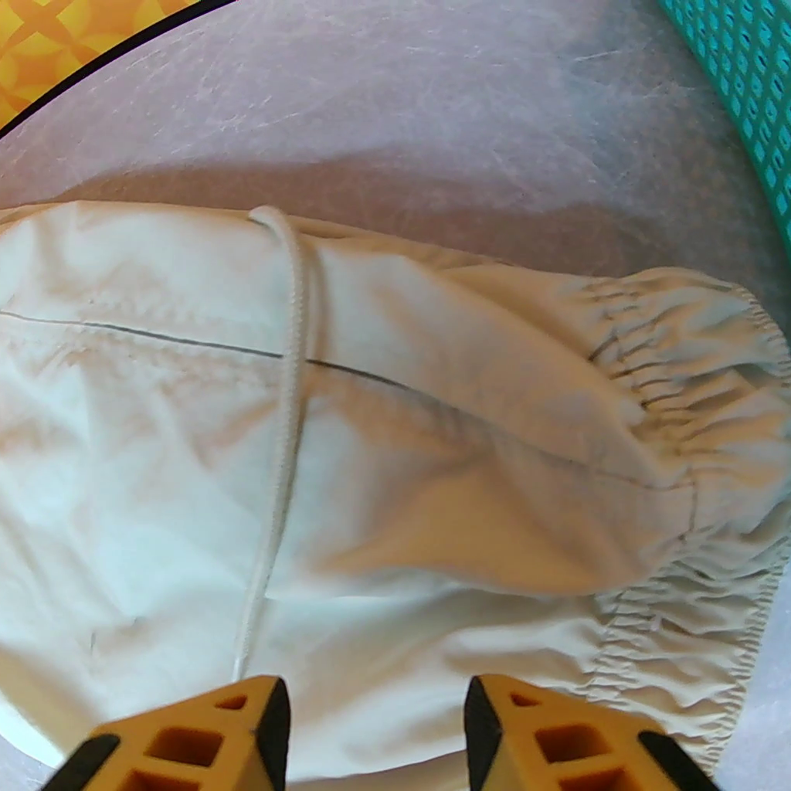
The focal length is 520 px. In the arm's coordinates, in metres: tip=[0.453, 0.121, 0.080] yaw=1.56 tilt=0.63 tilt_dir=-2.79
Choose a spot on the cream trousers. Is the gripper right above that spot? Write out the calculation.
Cream trousers: at (120, 463)
Spot straight below the gripper: (418, 607)
Gap right in the image ≈ -0.101 m
Gap up in the image ≈ 0.042 m
Image right, in the arm's axes = (cos(yaw), sin(yaw)) = (cos(1.56), sin(1.56)) = (0.011, 1.000)
Image up, in the arm's axes = (-sin(yaw), cos(yaw)) = (-1.000, 0.011)
Move = gap right × image right + gap up × image up = -0.101 × (0.011, 1.000) + 0.042 × (-1.000, 0.011) = (-0.043, -0.101) m
Target = tip + move = (0.453, 0.121) + (-0.043, -0.101) = (0.410, 0.020) m
Distance to move = √((-0.043)² + (-0.101)²) = 0.110 m
Lined up (within 0.02 m)? 0.110 ≥ 0.02, so no
